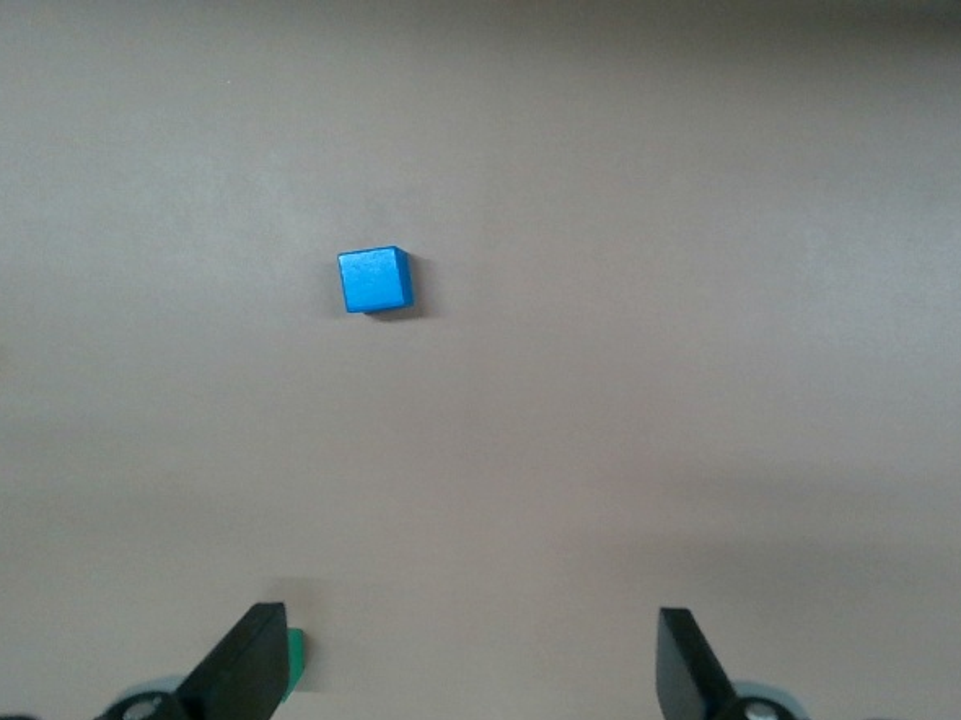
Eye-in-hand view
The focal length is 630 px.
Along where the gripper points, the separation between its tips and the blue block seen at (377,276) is 37.6 centimeters.
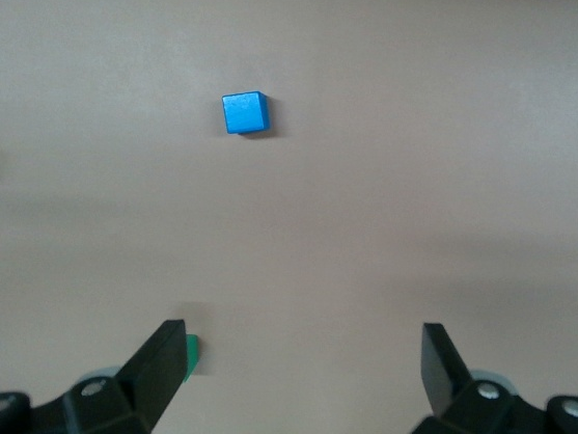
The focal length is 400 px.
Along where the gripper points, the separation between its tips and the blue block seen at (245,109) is 37.6 centimeters.
